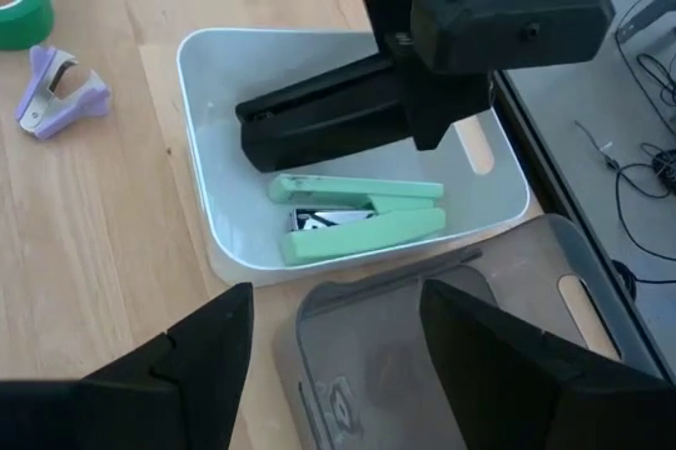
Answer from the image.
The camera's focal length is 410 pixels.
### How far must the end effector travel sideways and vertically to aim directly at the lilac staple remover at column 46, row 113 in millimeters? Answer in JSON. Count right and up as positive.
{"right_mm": -164, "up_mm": 35}

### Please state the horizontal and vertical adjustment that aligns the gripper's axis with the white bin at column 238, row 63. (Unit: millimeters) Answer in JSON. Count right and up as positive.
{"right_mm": -46, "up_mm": 63}

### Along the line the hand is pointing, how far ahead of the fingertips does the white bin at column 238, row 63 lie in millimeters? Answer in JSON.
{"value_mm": 166}

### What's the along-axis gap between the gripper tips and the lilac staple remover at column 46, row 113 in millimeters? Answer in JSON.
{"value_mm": 159}

